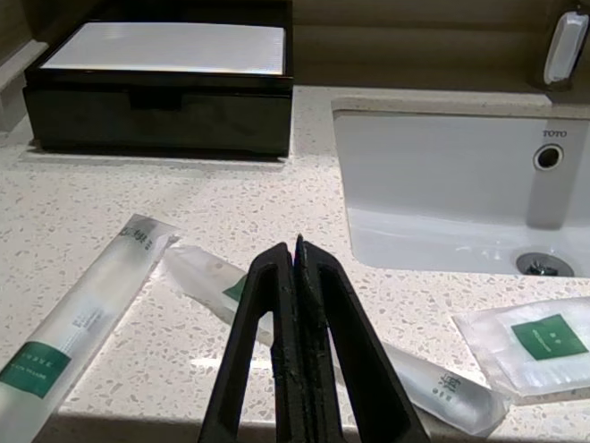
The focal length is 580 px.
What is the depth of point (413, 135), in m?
0.619
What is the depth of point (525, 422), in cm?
27.5
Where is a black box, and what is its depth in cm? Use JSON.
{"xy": [187, 114], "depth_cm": 46.3}
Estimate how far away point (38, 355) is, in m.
0.290
